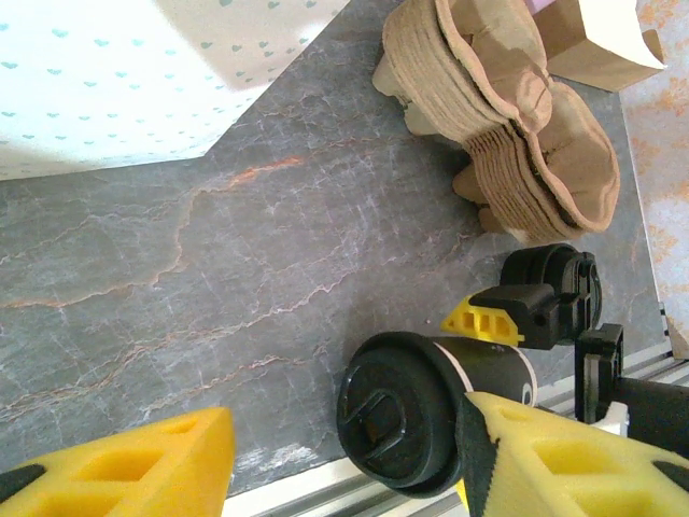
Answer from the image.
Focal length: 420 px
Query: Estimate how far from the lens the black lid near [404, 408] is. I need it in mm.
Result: 209
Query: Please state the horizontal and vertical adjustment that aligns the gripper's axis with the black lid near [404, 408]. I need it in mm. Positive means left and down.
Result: [-30, 86]
